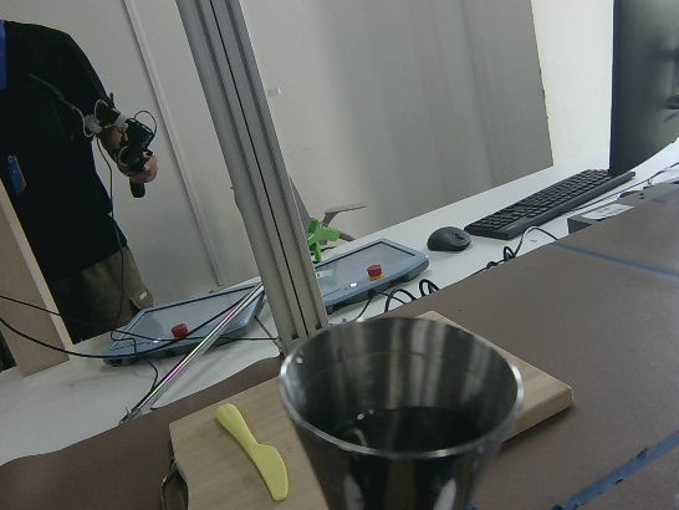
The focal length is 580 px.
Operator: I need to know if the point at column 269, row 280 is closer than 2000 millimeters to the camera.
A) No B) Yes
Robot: B)
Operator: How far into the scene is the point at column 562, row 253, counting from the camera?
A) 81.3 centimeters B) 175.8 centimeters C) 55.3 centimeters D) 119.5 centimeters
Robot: A)
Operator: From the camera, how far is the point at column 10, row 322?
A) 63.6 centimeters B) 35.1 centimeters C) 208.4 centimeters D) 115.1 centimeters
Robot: D)
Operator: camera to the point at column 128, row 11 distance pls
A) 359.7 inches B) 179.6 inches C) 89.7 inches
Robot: C)
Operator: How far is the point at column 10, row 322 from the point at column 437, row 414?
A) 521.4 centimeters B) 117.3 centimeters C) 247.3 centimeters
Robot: B)
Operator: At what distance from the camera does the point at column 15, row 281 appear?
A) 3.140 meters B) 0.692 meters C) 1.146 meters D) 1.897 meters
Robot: C)
